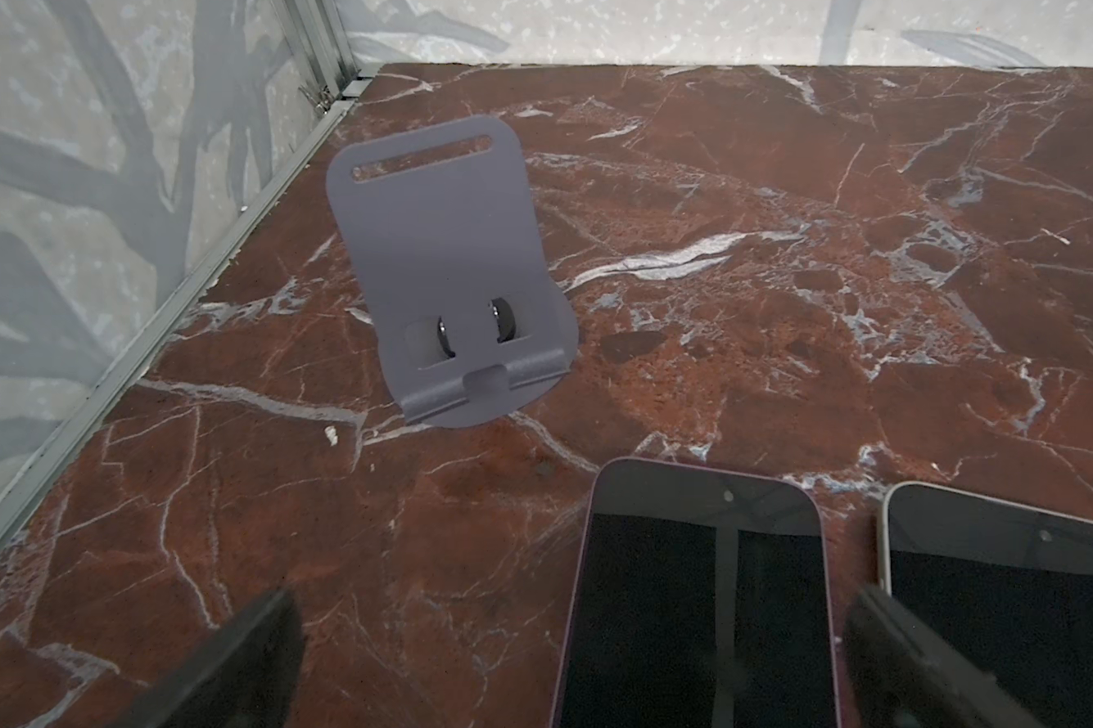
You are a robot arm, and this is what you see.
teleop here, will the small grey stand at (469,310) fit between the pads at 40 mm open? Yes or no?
no
